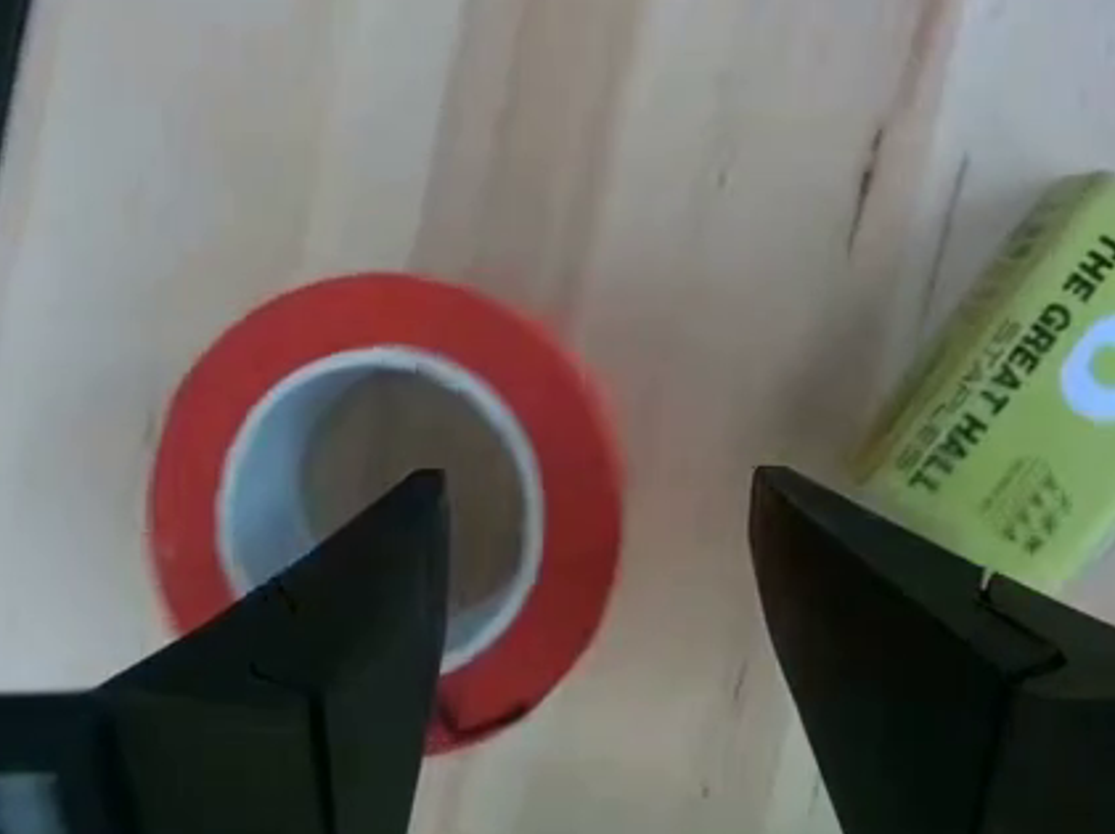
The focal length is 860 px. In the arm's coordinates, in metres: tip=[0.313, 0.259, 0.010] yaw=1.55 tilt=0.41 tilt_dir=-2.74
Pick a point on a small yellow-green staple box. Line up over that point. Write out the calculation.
Small yellow-green staple box: at (1073, 401)
Spot straight below the gripper: (619, 518)
Error right in the picture ≈ 0.054 m
Error up in the picture ≈ 0.014 m
Picture right, in the arm's axes = (cos(yaw), sin(yaw)) = (cos(1.55), sin(1.55)) = (0.021, 1.000)
Picture up, in the arm's axes = (-sin(yaw), cos(yaw)) = (-1.000, 0.021)
Move = error right × picture right + error up × picture up = 0.054 × (0.021, 1.000) + 0.014 × (-1.000, 0.021) = (-0.013, 0.054) m
Target = tip + move = (0.313, 0.259) + (-0.013, 0.054) = (0.300, 0.313) m
Distance to move = √((-0.013)² + 0.054²) = 0.056 m
Already lined up (within 0.02 m)? 0.056 ≥ 0.02, so no
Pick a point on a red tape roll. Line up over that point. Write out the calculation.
Red tape roll: at (578, 480)
Spot straight below the gripper: (619, 518)
Error right in the picture ≈ -0.004 m
Error up in the picture ≈ 0.005 m
Picture right, in the arm's axes = (cos(yaw), sin(yaw)) = (cos(1.55), sin(1.55)) = (0.021, 1.000)
Picture up, in the arm's axes = (-sin(yaw), cos(yaw)) = (-1.000, 0.021)
Move = error right × picture right + error up × picture up = -0.004 × (0.021, 1.000) + 0.005 × (-1.000, 0.021) = (-0.005, -0.004) m
Target = tip + move = (0.313, 0.259) + (-0.005, -0.004) = (0.308, 0.255) m
Distance to move = √((-0.005)² + (-0.004)²) = 0.006 m
Already lined up (within 0.02 m)? 0.006 < 0.02, so yes
